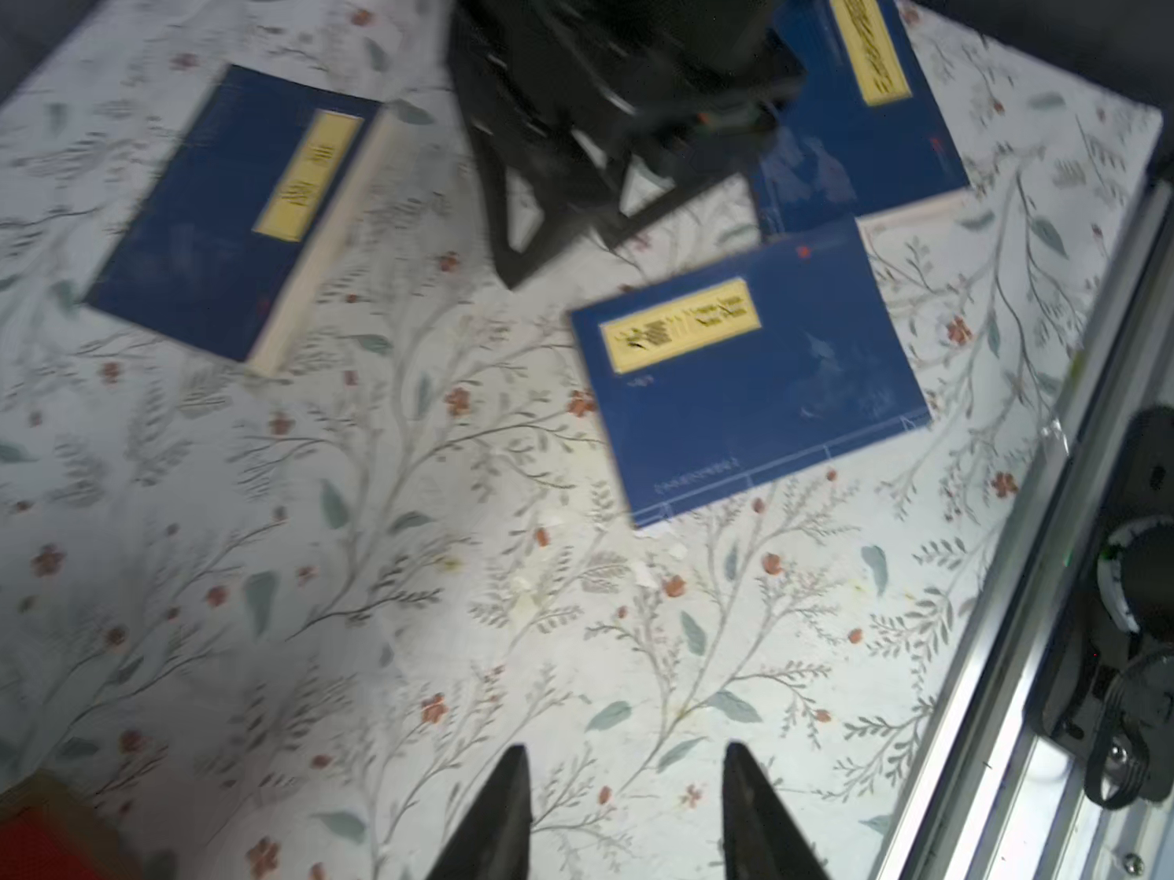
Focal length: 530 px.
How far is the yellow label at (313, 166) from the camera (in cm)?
34.3
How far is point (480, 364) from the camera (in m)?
0.33
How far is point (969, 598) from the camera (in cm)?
29.8
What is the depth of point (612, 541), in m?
0.30
